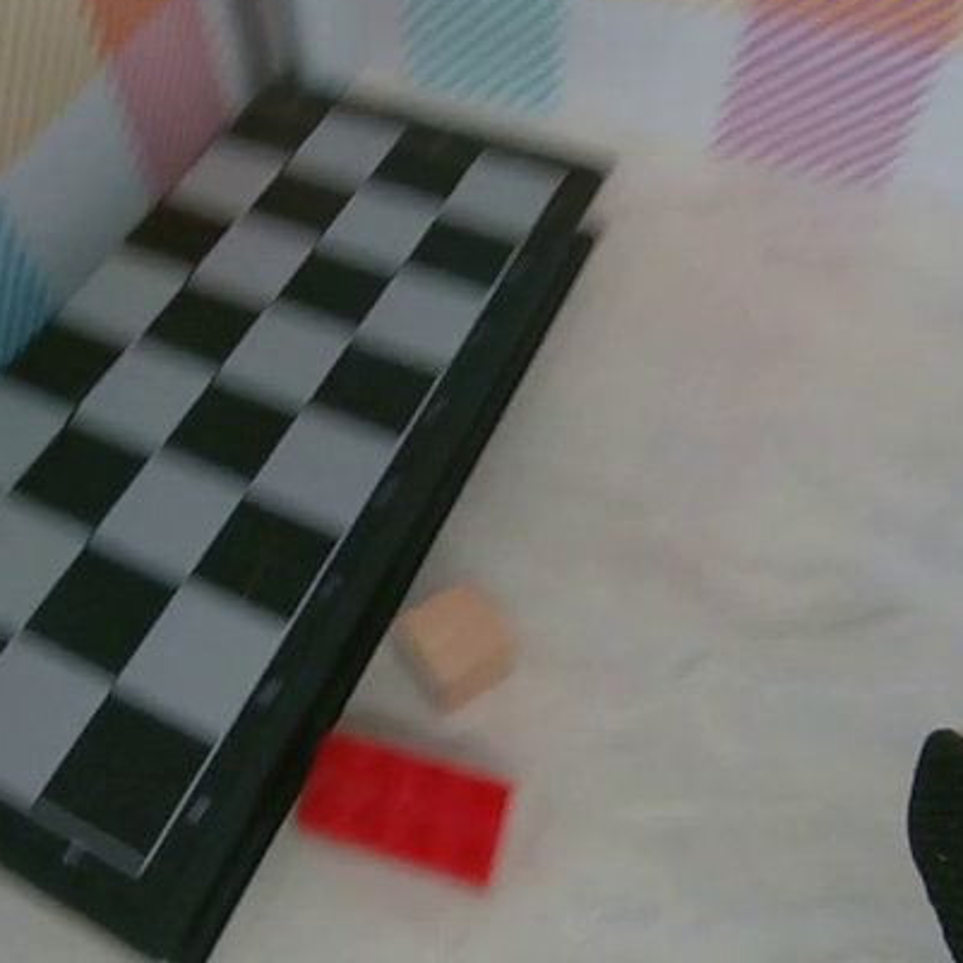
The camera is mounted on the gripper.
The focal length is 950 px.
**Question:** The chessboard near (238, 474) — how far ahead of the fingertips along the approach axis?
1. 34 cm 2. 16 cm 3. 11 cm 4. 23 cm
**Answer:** 4

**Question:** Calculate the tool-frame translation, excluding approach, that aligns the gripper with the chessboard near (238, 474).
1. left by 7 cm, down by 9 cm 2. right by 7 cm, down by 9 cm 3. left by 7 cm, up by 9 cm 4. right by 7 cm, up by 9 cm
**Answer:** 1

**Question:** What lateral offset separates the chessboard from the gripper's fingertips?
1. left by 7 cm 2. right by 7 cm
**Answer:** 1

